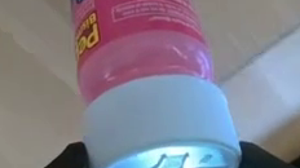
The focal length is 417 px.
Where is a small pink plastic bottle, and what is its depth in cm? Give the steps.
Pixel: (137, 9)
Opposite edges: (78, 82), (211, 60)
Apparent size = √((211 - 78)² + (82 - 60)²) = 135 px
True size ≈ 3.3 cm
Depth = focal length × true size / apparent size = 417 × 3.3 / 135 = 10.2 cm
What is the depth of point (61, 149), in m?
0.243
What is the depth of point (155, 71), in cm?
9.4
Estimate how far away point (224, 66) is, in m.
0.234
